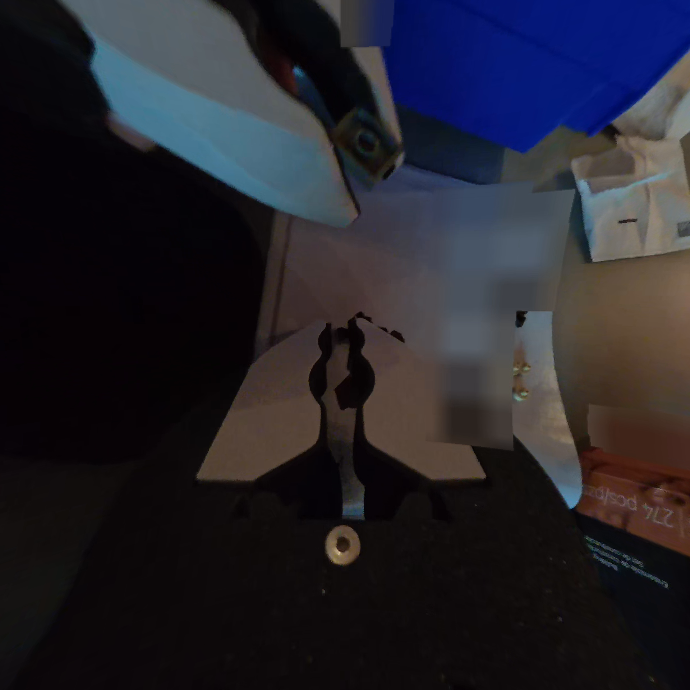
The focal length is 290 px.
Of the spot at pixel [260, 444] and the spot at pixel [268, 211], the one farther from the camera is the spot at pixel [268, 211].
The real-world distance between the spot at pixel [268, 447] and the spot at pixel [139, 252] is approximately 11.3 centimeters.
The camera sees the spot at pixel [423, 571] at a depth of 4.6 centimeters.
